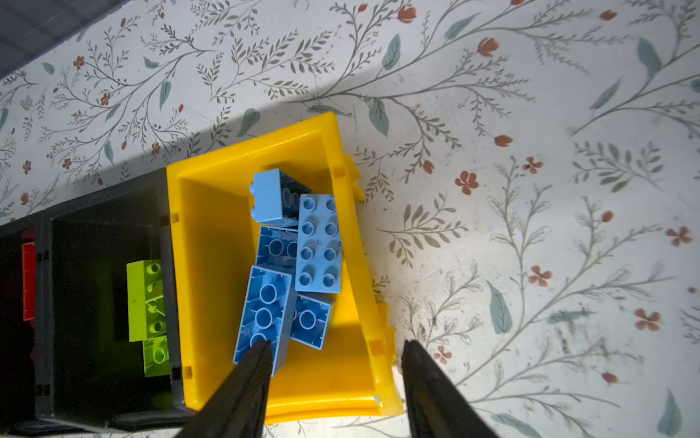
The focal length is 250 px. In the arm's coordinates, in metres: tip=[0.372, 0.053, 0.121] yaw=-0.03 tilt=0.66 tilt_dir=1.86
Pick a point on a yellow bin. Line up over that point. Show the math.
Yellow bin: pixel (336, 380)
Spot straight below the gripper: (356, 329)
Gap right in the image ≈ -0.023 m
Gap up in the image ≈ -0.045 m
Image right, in the arm's axes = (cos(yaw), sin(yaw)) = (cos(-0.03), sin(-0.03)) = (1.000, -0.030)
Image up, in the arm's axes = (-sin(yaw), cos(yaw)) = (0.030, 1.000)
Move = gap right × image right + gap up × image up = -0.023 × (1.000, -0.030) + (-0.045) × (0.030, 1.000) = (-0.024, -0.044) m
Goal = tip + move = (0.372, 0.053) + (-0.024, -0.044) = (0.348, 0.009) m
Length of the move = √((-0.024)² + (-0.044)²) = 0.050 m
Already lined up (within 0.02 m)? 0.050 ≥ 0.02, so no
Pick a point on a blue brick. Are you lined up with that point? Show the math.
Blue brick: pixel (319, 248)
Spot straight below the gripper: (356, 329)
Gap right in the image ≈ -0.031 m
Gap up in the image ≈ 0.040 m
Image right, in the arm's axes = (cos(yaw), sin(yaw)) = (cos(-0.03), sin(-0.03)) = (1.000, -0.030)
Image up, in the arm's axes = (-sin(yaw), cos(yaw)) = (0.030, 1.000)
Move = gap right × image right + gap up × image up = -0.031 × (1.000, -0.030) + 0.040 × (0.030, 1.000) = (-0.030, 0.041) m
Goal = tip + move = (0.372, 0.053) + (-0.030, 0.041) = (0.342, 0.094) m
Length of the move = √((-0.030)² + 0.041²) = 0.051 m
Lined up (within 0.02 m)? 0.051 ≥ 0.02, so no
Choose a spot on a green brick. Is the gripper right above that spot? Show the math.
Green brick: pixel (144, 272)
Spot straight below the gripper: (356, 329)
Gap right in the image ≈ -0.199 m
Gap up in the image ≈ 0.021 m
Image right, in the arm's axes = (cos(yaw), sin(yaw)) = (cos(-0.03), sin(-0.03)) = (1.000, -0.030)
Image up, in the arm's axes = (-sin(yaw), cos(yaw)) = (0.030, 1.000)
Move = gap right × image right + gap up × image up = -0.199 × (1.000, -0.030) + 0.021 × (0.030, 1.000) = (-0.198, 0.027) m
Goal = tip + move = (0.372, 0.053) + (-0.198, 0.027) = (0.174, 0.080) m
Length of the move = √((-0.198)² + 0.027²) = 0.200 m
Lined up (within 0.02 m)? 0.200 ≥ 0.02, so no
